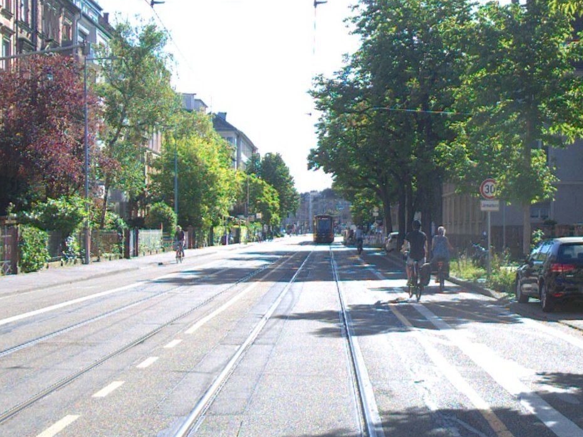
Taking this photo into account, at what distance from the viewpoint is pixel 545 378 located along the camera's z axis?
10.3 m

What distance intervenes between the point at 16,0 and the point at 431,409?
51.2 metres

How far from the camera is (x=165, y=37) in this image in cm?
6248

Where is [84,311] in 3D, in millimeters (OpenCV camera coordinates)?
(-3709, 1605, 18462)

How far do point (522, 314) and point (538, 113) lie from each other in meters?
9.54

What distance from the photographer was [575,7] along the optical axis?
15.2 m

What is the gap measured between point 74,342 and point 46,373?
2967 millimetres

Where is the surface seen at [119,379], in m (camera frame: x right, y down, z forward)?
(-1.69, 1.51, 10.10)

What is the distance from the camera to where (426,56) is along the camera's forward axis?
48959 mm

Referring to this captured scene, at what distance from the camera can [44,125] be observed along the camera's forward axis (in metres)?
44.1

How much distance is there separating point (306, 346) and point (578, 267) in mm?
8457

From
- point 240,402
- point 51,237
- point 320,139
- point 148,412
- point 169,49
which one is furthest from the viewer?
point 320,139

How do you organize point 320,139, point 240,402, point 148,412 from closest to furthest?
point 148,412 → point 240,402 → point 320,139

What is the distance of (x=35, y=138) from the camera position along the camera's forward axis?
42683mm

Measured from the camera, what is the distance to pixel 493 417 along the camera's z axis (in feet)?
26.4

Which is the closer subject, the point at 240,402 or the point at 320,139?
the point at 240,402

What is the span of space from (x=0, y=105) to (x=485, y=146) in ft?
74.4

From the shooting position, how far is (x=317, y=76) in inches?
1991

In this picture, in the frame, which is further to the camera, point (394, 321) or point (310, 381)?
point (394, 321)

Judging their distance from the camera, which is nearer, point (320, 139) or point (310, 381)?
point (310, 381)

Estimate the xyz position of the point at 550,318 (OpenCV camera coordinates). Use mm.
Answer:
(4595, 1698, 17739)

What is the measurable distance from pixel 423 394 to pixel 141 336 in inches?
244

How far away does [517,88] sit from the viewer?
86.3 ft
